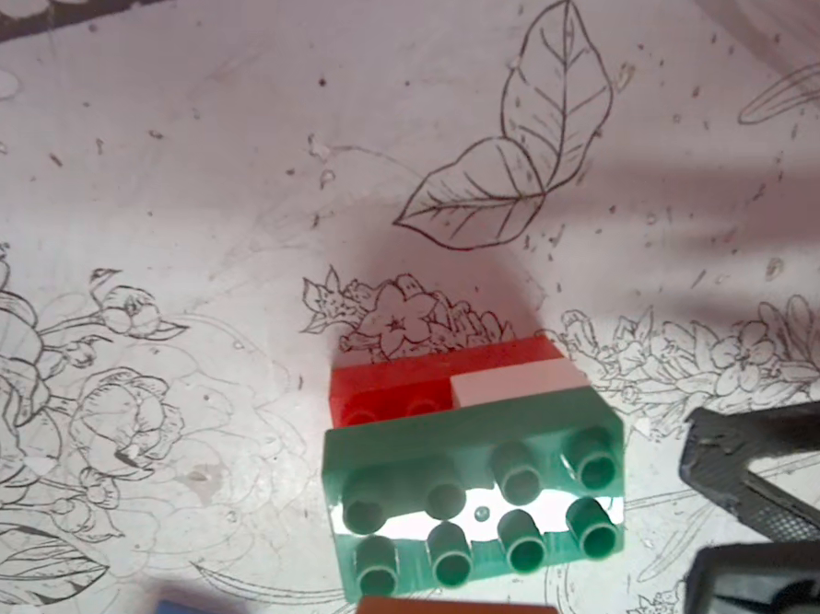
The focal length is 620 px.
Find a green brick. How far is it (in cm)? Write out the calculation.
Position in the image: (522, 462)
Endpoints: (330, 519), (623, 468)
Size in pixels = sqrt((623 - 330)**2 + (519 - 468)**2) = 297 px
Real size ~ 6.1 cm
Distance from the camera = focal length * real size / size in pixels = 620 * 6.1 / 297 = 12.7 cm
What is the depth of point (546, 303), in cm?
17.8
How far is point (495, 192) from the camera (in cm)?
16.5
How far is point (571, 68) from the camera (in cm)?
15.7
